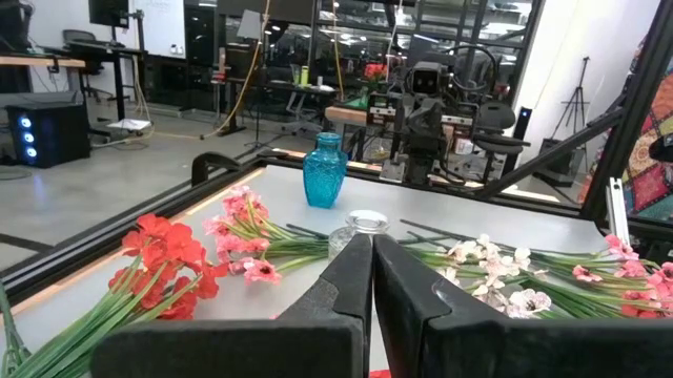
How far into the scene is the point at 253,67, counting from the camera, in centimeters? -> 412.9 cm
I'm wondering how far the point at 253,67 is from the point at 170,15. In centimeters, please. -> 143.0 cm
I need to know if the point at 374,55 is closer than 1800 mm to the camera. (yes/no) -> no
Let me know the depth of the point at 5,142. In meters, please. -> 2.978 m
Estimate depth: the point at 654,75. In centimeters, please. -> 62.3 cm
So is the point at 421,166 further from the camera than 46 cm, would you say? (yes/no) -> yes
